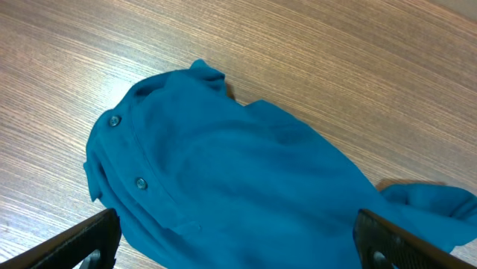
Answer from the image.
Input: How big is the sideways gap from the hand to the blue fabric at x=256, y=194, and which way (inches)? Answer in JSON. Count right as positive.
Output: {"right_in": 0.7}
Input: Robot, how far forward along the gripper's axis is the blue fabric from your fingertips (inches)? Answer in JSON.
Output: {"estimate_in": 4.7}
